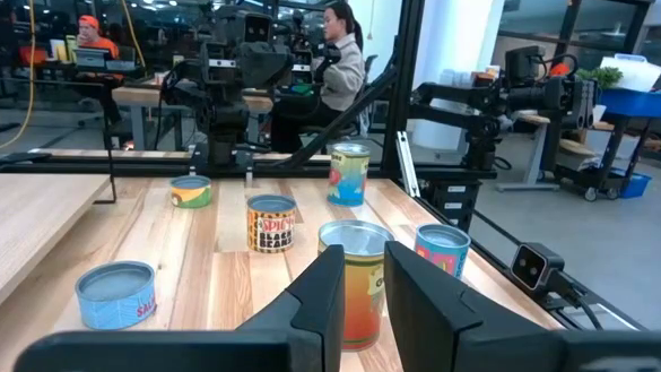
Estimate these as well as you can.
Input: What depth would a depth sensor at the camera report for the spot at pixel column 190, row 200?
A. 0.59 metres
B. 0.29 metres
C. 0.07 metres
D. 0.15 metres
Output: A
Input: Is the spot at pixel column 354, row 235 nearer the camera than the spot at pixel column 483, row 16, or is it the reverse?
A. the spot at pixel column 354, row 235
B. the spot at pixel column 483, row 16
Output: A
Input: Tell me how far it is between the spot at pixel column 461, row 48 and the spot at pixel column 206, row 312.
A. 1.81 metres
B. 0.89 metres
C. 3.66 metres
Output: C
